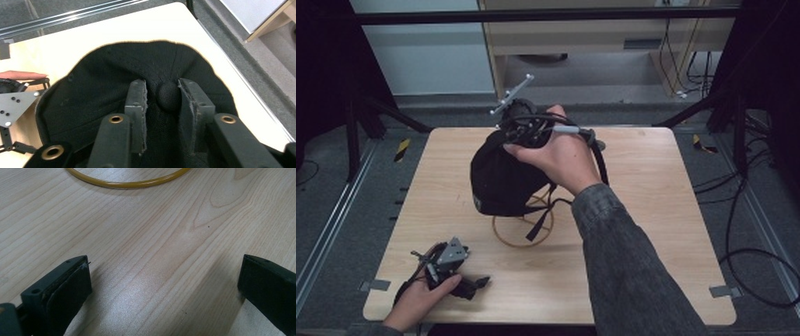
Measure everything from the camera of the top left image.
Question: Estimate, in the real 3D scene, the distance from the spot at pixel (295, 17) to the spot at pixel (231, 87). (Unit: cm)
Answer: 106.3 cm

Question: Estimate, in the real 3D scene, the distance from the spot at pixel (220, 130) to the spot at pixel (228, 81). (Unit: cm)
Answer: 44.2 cm

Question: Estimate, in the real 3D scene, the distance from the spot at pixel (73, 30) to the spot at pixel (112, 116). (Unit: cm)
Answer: 44.4 cm

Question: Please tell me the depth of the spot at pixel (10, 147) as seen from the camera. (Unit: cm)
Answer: 28.2 cm

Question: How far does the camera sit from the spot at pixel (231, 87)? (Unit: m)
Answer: 0.454 m

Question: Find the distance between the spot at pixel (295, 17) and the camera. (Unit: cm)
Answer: 108.3 cm

